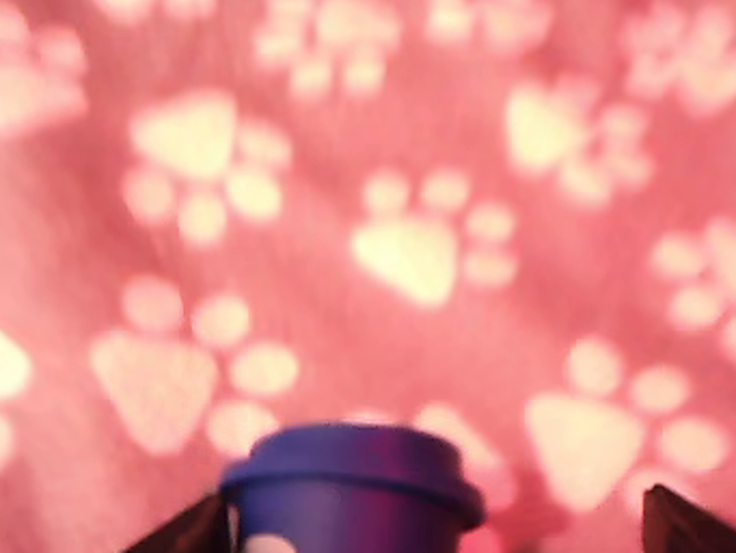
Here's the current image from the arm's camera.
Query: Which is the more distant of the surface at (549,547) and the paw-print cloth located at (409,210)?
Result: paw-print cloth located at (409,210)
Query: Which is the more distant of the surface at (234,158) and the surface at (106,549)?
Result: surface at (234,158)
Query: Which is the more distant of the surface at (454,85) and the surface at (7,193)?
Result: surface at (454,85)
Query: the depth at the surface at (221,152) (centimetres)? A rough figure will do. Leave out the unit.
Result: 18
